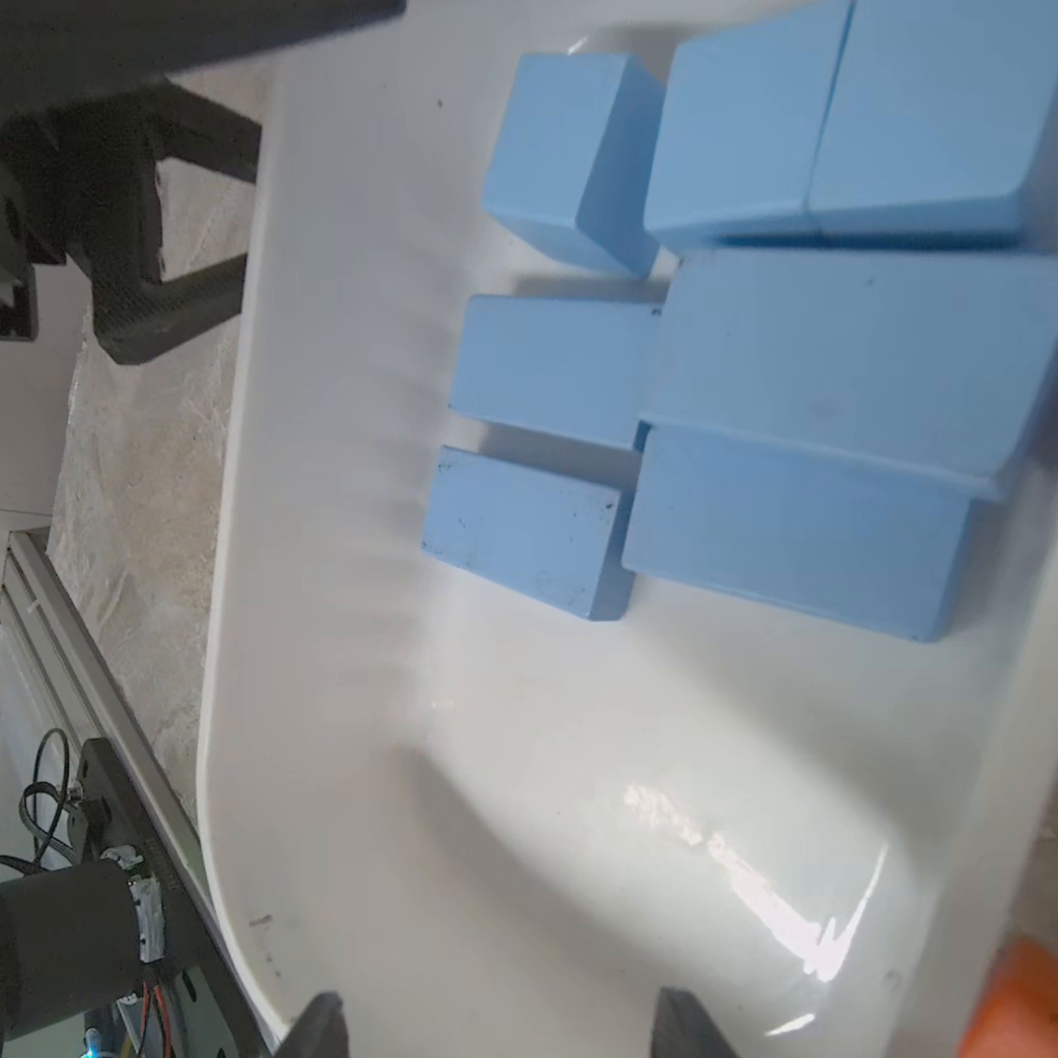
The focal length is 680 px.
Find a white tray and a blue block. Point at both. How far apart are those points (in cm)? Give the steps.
White tray: at (533, 813), depth ≈ 18.9 cm
Blue block: at (891, 360), depth ≈ 10.7 cm
Difference in the image plane ≈ 10.1 cm
Depth difference = 18.9 - 10.7 = 8.2 cm
Straight-line distance = sqrt(difference in the image plane^2 + depth difference^2) = sqrt(10.1^2 + 8.2^2) = 13.0 cm
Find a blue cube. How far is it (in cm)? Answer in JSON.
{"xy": [966, 90], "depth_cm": 9.7}
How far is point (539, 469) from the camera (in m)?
0.163
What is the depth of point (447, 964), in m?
0.175
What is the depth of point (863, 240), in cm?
11.4
